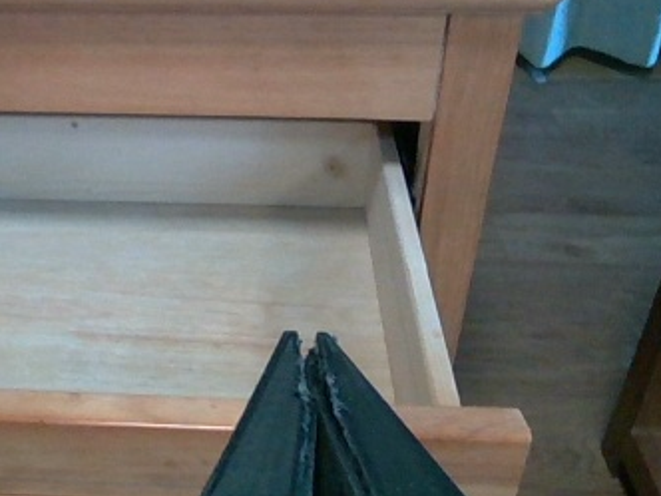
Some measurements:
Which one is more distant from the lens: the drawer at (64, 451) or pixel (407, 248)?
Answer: Pixel (407, 248) is further away.
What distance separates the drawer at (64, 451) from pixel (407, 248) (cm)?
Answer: Close to 20.1 centimetres.
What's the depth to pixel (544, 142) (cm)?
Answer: Close to 128.3 centimetres.
